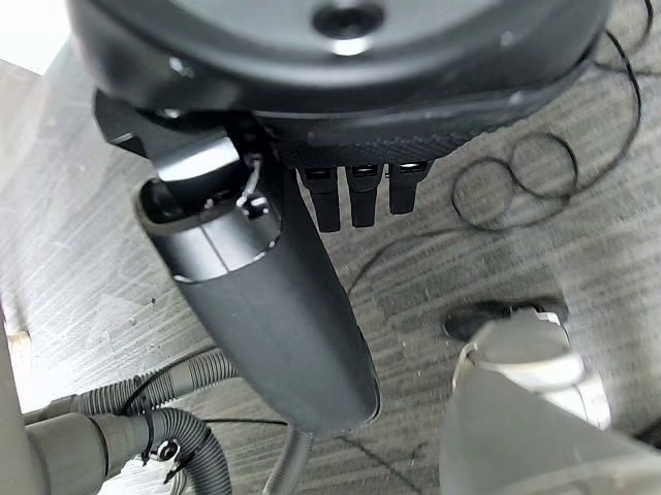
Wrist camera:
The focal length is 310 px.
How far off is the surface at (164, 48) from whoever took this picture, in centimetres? Approx. 4.2 centimetres
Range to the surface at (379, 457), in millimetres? Approx. 677 millimetres
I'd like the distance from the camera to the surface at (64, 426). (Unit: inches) Approx. 10.2 inches
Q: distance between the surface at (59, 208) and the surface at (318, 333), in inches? Approx. 57.6 inches
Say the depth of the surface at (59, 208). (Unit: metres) Approx. 1.143 metres
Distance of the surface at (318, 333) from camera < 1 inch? No
